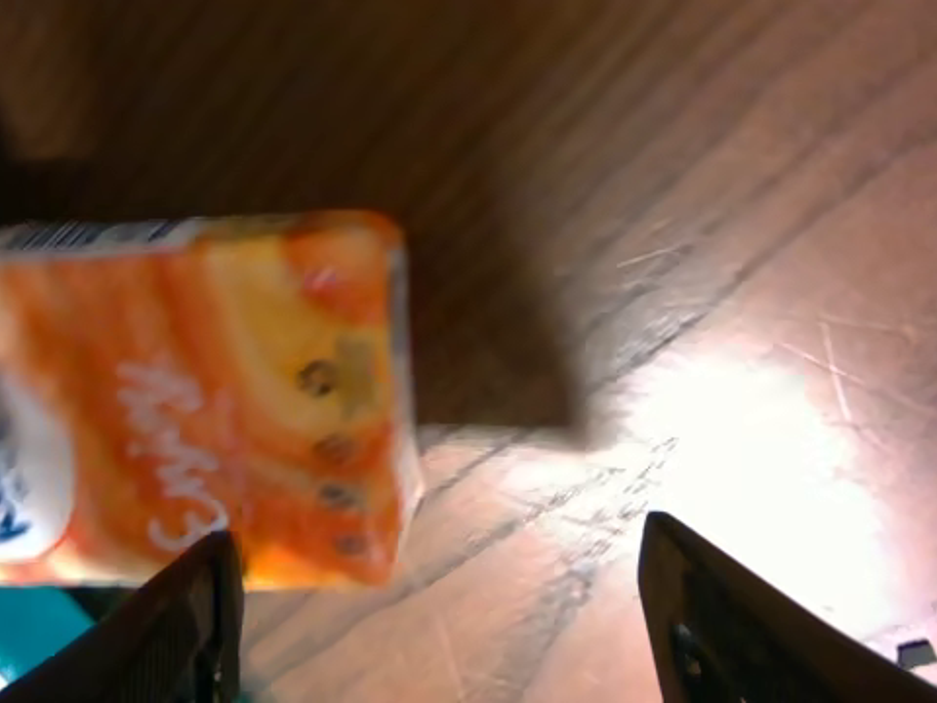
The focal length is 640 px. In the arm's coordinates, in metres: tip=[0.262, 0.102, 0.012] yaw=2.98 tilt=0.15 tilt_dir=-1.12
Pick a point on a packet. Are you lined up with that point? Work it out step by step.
Packet: pixel (188, 393)
Where the gripper would land: (436, 489)
Gap right in the image ~ -0.032 m
Gap up in the image ~ 0.030 m
Image right, in the arm's axes = (cos(yaw), sin(yaw)) = (cos(2.98), sin(2.98)) = (-0.987, 0.161)
Image up, in the arm's axes = (-sin(yaw), cos(yaw)) = (-0.161, -0.987)
Move = gap right * image right + gap up * image up = -0.032 * (-0.987, 0.161) + 0.030 * (-0.161, -0.987) = (0.027, -0.035) m
New position = tip + move = (0.262, 0.102) + (0.027, -0.035) = (0.289, 0.067) m
Length of the move = sqrt(0.027**2 + (-0.035)**2) = 0.044 m
Lined up (within 0.02 m)? 0.044 >= 0.02, so no
